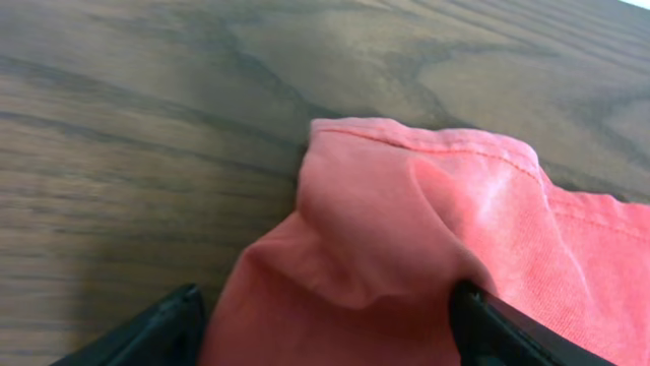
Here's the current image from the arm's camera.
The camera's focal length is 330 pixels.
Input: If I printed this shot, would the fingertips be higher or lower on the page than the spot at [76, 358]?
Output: Higher
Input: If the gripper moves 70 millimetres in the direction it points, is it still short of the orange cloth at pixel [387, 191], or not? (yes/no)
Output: No
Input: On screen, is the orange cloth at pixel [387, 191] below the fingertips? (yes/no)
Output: No
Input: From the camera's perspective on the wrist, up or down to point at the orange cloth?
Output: Up
